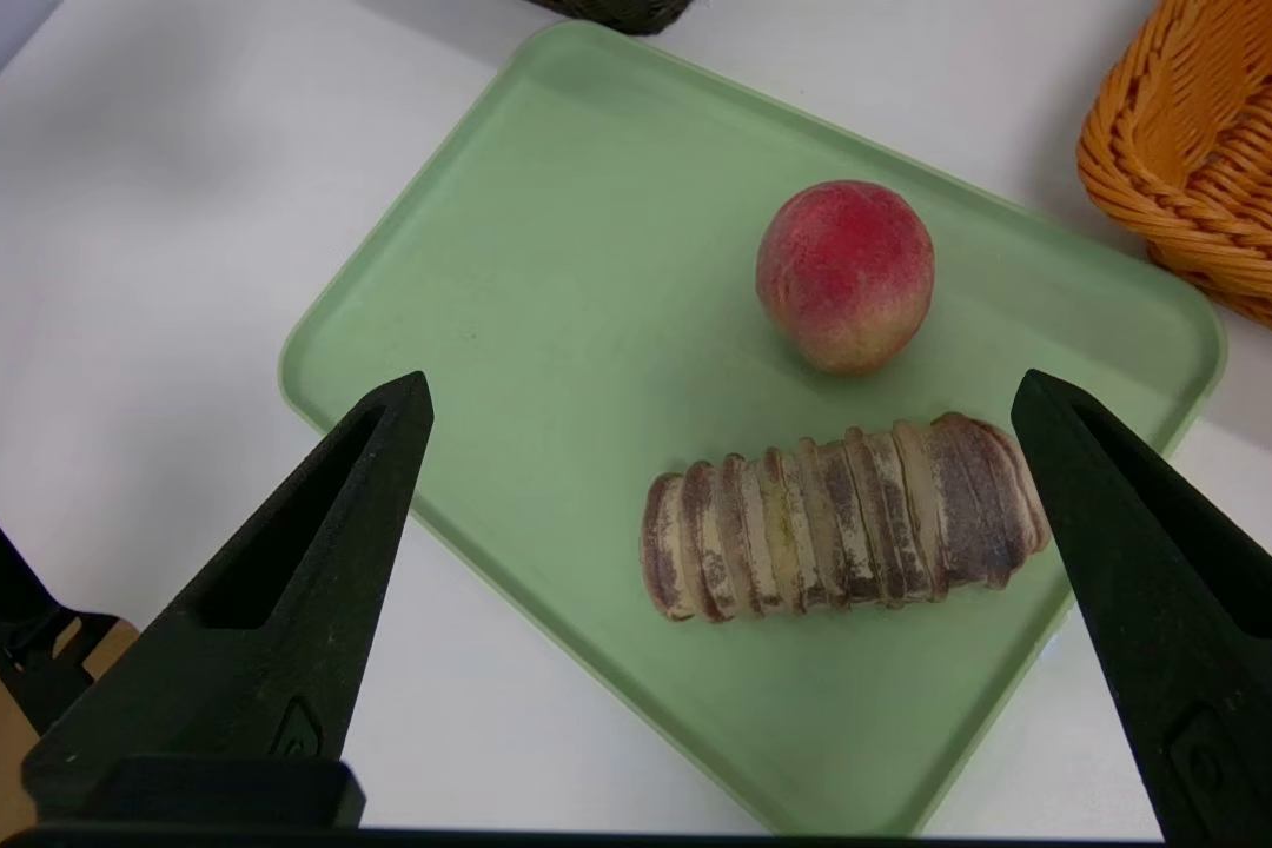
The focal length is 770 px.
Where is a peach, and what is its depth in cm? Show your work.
Location: (843, 254)
Edge pixels: (787, 203), (909, 340)
Apparent size = √((909 − 787)² + (340 − 203)²) = 183 px
Real size ≈ 7.1 cm
Distance = focal length × real size / apparent size = 770 × 7.1 / 183 = 29.9 cm
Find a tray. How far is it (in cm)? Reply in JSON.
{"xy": [545, 280], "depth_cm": 39.3}
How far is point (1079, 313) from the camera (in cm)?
31.8
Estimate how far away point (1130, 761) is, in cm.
26.8
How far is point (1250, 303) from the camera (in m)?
0.29
